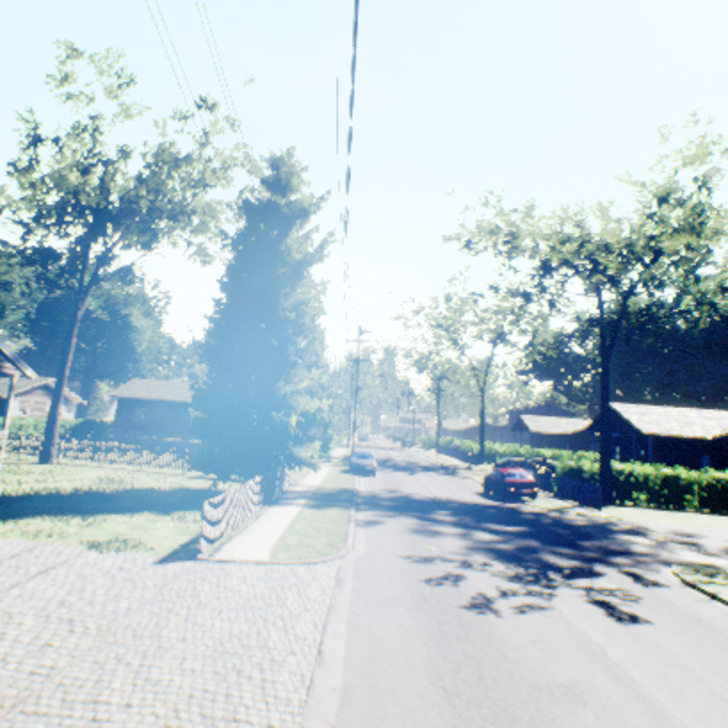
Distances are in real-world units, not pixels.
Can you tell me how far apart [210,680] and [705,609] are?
11.8 metres

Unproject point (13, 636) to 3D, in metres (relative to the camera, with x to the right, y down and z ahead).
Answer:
(-5.20, 3.99, 8.23)

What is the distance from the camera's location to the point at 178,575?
1218 cm

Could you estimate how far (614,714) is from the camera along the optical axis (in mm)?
8303

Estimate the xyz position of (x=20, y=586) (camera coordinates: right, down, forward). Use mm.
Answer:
(-6471, 4137, 10385)

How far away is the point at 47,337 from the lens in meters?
70.1

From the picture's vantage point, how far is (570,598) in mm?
13862

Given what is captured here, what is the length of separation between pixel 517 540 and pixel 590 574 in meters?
4.17

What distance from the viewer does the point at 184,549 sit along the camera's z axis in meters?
14.6

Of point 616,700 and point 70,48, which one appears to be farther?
point 70,48

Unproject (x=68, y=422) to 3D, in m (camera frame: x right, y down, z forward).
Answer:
(-29.79, 5.80, 54.67)

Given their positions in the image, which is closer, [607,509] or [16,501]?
[16,501]

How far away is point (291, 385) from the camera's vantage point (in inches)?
1010

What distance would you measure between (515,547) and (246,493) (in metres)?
8.78

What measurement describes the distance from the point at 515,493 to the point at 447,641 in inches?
934

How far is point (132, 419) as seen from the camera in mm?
57267

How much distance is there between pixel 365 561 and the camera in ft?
50.1

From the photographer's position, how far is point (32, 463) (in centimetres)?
3005

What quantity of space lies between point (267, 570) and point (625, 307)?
29.4 m

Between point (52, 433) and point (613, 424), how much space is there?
4152 centimetres

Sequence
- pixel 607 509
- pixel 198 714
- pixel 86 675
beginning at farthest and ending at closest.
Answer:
pixel 607 509 → pixel 86 675 → pixel 198 714

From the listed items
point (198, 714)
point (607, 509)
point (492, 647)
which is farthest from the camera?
point (607, 509)
